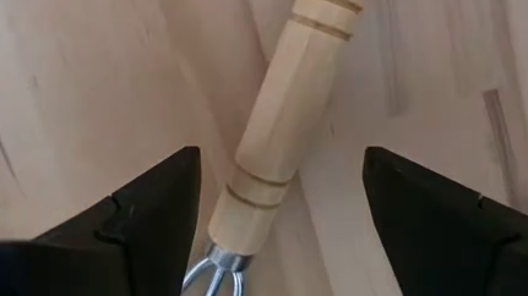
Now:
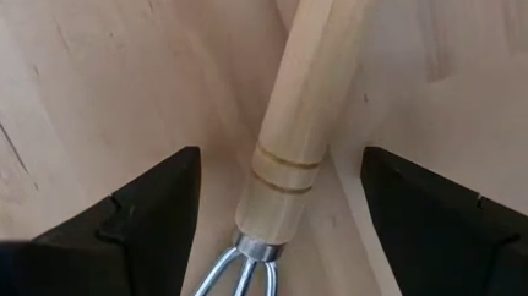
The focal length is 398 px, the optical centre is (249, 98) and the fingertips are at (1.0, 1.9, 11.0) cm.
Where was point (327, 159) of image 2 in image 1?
[295, 180]
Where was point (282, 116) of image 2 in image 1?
[259, 137]
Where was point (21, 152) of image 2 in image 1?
[11, 158]
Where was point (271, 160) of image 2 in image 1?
[245, 177]
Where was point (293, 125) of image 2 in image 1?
[267, 146]
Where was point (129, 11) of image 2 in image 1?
[128, 36]
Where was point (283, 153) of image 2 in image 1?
[257, 171]
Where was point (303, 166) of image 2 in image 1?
[273, 184]
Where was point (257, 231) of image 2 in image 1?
[228, 242]
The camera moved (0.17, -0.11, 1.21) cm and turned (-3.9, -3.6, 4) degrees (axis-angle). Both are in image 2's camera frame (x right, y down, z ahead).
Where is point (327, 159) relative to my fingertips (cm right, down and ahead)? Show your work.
In image 1: (295, 180)
Lens distortion: small
Without the rotation = (295, 180) rotated by (3.9, 3.6, -4) degrees = (325, 149)
Disparity in y = 149 - 159 = -10 px
Pixels from centre = 149 - 98 = 51 px
Depth = (focal length * move down - pixels from centre * move ahead) / disparity = (398 * (-0.11) - 51 * 1.21) / (-10) = (-43.78 - 61.71) / (-10) = -105.49 / (-10) = 10.5 cm
Right of the camera = (x - centre x) * depth / focal length = (327 - 249) * 10.5 / 398 = 2.1 cm
Down from the camera = (y - centre y) * depth / focal length = (159 - 98) * 10.5 / 398 = 1.6 cm
Offset = (right, down, depth) - fingertips = (2.1, 1.6, 10.5) - (1.0, 1.9, 11.0) = (1.1, -0.3, -0.5) cm
Is that point where the fingertips would close? yes
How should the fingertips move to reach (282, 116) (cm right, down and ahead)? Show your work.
In image 1: (259, 137)
Lens distortion: small
Without the rotation = (259, 137) rotated by (3.9, 3.6, -4) degrees = (286, 108)
Disparity in y = 108 - 116 = -8 px, too small to triangulate
Depth by eye: about 9.4 cm
Right of the camera = (x - centre x) * depth / focal length = (282 - 249) * 9.4 / 398 = 0.8 cm
Down from the camera = (y - centre y) * depth / focal length = (116 - 98) * 9.4 / 398 = 0.4 cm
Offset = (right, down, depth) - fingertips = (0.8, 0.4, 9.4) - (1.0, 1.9, 11.0) = (-0.2, -1.5, -1.6) cm
Is that point where the fingertips would close? no
